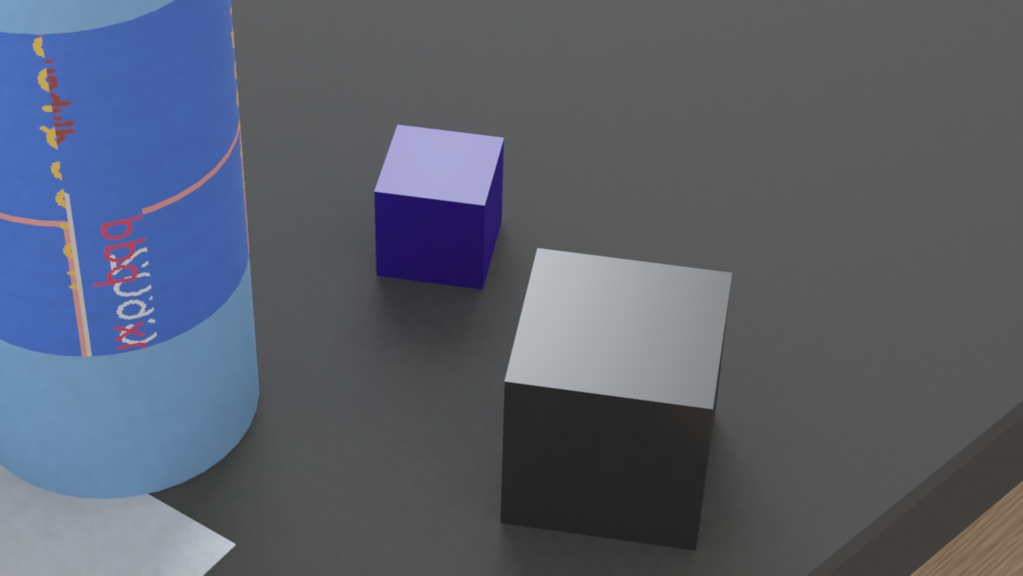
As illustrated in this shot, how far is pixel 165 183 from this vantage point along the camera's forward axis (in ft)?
1.319

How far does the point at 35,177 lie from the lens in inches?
15.46

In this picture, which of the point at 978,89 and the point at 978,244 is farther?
the point at 978,89

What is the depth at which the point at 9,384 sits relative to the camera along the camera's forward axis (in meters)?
0.432

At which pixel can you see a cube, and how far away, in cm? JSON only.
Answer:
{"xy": [613, 398], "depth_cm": 41.8}

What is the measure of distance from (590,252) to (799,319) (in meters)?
0.051

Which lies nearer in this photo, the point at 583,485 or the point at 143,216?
the point at 143,216

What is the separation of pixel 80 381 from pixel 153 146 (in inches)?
2.24

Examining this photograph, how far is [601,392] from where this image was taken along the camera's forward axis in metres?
0.418

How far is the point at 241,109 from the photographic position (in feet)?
1.800

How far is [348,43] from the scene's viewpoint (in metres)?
0.571

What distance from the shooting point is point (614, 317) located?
17.08 inches

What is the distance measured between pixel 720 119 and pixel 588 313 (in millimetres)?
130

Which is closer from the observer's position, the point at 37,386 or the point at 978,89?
the point at 37,386

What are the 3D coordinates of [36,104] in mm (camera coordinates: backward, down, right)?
(-382, -32, -83)

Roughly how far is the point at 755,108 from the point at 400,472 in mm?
154

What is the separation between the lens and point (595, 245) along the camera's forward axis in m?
0.512

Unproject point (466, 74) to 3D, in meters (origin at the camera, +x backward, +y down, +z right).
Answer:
(-0.562, -0.055, -0.012)
